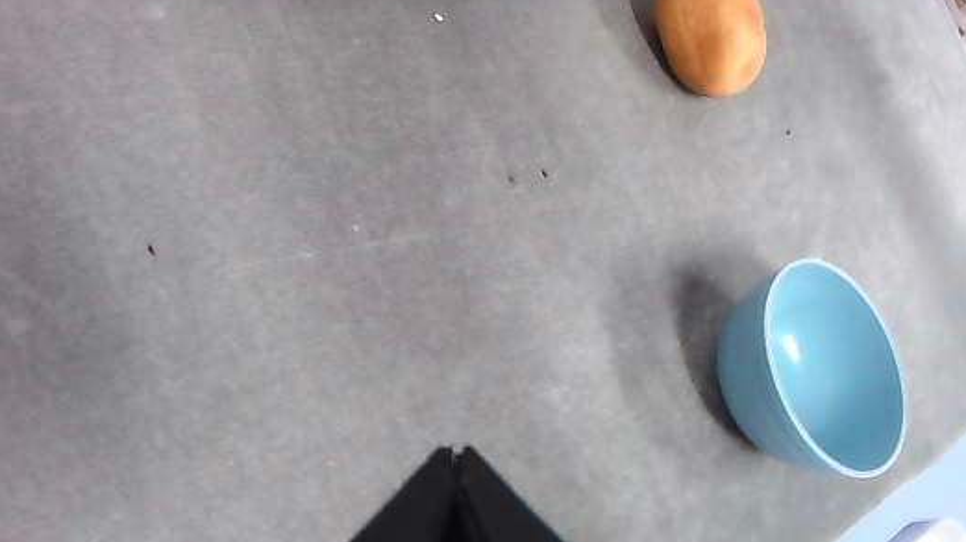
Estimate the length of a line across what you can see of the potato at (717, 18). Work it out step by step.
True span: about 6.4 cm
Edges: (662, 37), (760, 4)
Apparent span = sqrt((760 - 662)^2 + (37 - 4)^2) = 103 px
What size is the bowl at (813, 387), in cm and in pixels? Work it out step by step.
True span: about 11.6 cm
Edges: (755, 290), (879, 474)
Apparent span = sqrt((879 - 755)^2 + (474 - 290)^2) = 222 px
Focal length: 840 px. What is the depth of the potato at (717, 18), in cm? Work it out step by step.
Distance from the camera = focal length * true span / apparent span = 840 * 6.4 / 103 = 52.2 cm
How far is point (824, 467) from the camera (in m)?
0.434
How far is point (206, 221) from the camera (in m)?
0.336
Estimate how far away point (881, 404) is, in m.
0.482
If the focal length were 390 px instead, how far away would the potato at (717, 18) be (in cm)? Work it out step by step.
Distance from the camera = focal length * true span / apparent span = 390 * 6.4 / 103 = 24.2 cm
